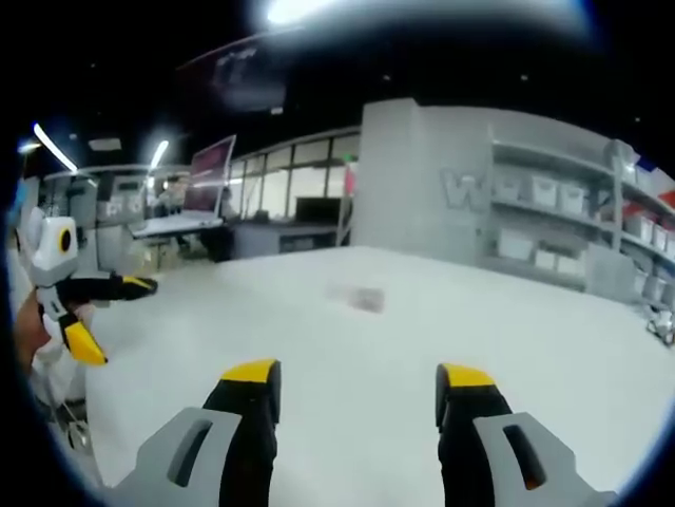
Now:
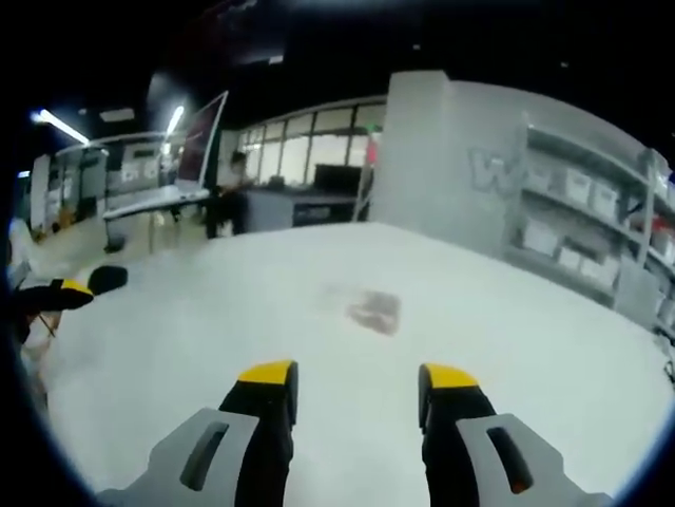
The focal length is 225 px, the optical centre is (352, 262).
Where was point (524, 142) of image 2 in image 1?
[491, 157]
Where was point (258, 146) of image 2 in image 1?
[240, 181]
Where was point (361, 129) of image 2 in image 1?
[338, 160]
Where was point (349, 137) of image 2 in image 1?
[327, 169]
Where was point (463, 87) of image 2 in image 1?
[430, 112]
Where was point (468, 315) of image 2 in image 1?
[440, 301]
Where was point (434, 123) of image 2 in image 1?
[406, 149]
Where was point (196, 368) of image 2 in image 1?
[243, 337]
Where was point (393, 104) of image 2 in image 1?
[367, 133]
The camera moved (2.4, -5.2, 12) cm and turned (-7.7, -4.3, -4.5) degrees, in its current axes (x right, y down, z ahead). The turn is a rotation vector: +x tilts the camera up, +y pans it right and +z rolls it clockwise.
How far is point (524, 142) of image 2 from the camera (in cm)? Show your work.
Match in image 1: (491, 157)
Lens distortion: too large to triangulate
Estimated depth: about 125.4 cm
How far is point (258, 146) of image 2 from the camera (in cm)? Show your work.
Match in image 1: (240, 181)
Lens distortion: too large to triangulate
Estimated depth: about 450.8 cm
